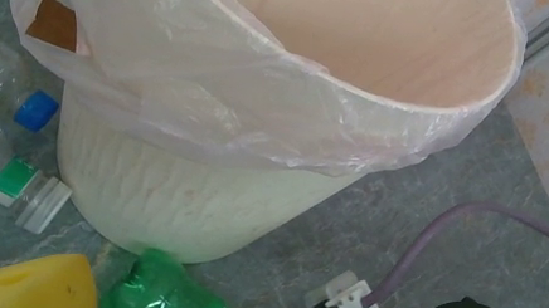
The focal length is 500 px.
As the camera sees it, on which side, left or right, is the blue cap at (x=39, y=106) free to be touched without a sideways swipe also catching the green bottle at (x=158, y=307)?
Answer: left
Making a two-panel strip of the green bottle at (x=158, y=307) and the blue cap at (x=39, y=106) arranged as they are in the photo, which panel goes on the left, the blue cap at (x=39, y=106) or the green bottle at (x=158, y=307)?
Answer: the blue cap
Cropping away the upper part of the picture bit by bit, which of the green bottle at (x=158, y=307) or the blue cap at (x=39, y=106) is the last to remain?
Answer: the green bottle
